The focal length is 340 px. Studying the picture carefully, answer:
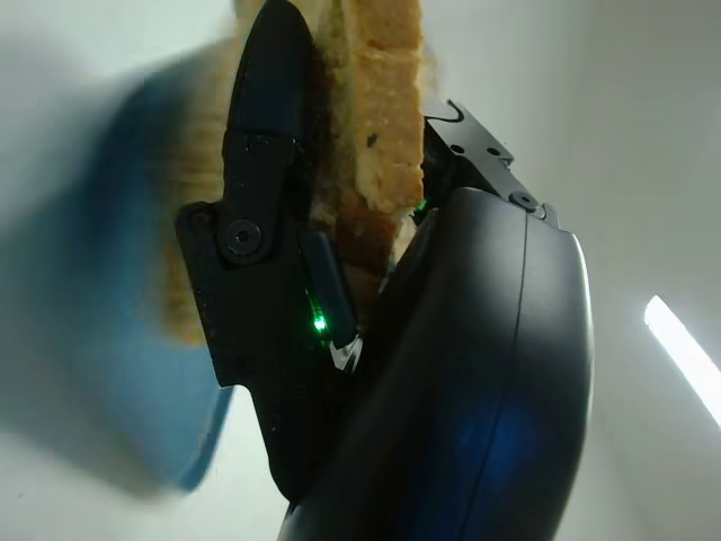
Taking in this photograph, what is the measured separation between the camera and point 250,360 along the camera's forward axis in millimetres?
75

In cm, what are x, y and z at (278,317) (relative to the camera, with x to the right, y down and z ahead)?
(-1.6, 1.1, 7.6)

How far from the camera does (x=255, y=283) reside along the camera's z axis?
0.08m

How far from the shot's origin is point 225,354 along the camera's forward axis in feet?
0.24

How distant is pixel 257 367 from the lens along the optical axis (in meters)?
0.07

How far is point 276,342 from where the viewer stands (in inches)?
2.97

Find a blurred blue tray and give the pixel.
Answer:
[124,338]

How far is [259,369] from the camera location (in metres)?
0.07

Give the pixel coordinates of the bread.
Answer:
(376, 135)

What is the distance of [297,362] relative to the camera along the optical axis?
75mm

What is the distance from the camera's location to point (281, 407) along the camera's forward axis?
0.07 metres
